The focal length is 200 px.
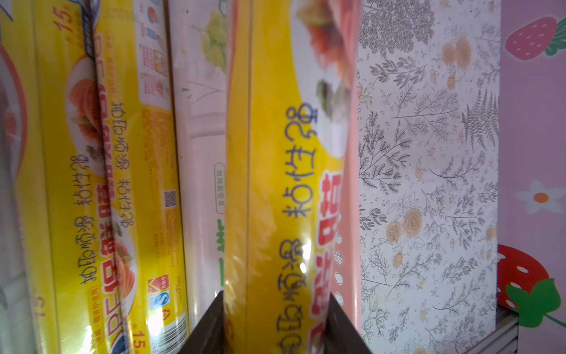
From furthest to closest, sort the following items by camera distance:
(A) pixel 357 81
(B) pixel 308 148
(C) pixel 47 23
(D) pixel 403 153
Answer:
(D) pixel 403 153
(A) pixel 357 81
(C) pixel 47 23
(B) pixel 308 148

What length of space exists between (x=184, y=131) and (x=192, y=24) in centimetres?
6.2

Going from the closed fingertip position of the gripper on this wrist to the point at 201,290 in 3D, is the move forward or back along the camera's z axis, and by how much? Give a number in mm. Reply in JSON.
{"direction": "forward", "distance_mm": 41}

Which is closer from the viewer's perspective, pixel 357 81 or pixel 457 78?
pixel 357 81

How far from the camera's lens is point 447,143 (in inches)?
11.62

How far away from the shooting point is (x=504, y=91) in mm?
351

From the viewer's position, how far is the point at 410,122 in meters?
0.26

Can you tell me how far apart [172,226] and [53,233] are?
5.8 cm

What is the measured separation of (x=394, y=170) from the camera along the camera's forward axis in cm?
25.5

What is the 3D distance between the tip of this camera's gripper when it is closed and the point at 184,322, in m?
0.09

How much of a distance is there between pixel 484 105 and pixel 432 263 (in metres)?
0.26

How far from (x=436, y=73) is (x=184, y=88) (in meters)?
0.33

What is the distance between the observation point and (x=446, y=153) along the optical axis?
0.29 m

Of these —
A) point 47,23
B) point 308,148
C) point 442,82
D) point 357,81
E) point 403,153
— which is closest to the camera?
point 308,148

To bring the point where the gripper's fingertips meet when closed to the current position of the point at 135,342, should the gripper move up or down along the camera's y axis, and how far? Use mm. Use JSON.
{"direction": "down", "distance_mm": 46}

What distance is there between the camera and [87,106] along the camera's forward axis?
118 mm

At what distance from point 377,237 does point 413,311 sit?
135 millimetres

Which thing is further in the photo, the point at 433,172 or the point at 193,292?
the point at 433,172

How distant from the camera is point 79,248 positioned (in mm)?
115

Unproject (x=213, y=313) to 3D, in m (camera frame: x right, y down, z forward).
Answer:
(-0.024, 0.047, 0.076)

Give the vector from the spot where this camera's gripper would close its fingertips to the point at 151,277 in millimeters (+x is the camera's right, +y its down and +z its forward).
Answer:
(-81, 6, 32)

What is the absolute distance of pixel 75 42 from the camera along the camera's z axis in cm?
11.3

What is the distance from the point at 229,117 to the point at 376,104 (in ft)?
0.78

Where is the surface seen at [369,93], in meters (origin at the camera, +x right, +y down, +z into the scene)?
(0.110, -0.099, 0.233)

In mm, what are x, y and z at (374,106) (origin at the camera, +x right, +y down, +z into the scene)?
(118, -87, 238)

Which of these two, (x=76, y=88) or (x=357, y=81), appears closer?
(x=76, y=88)

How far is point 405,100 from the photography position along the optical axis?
25.7 centimetres
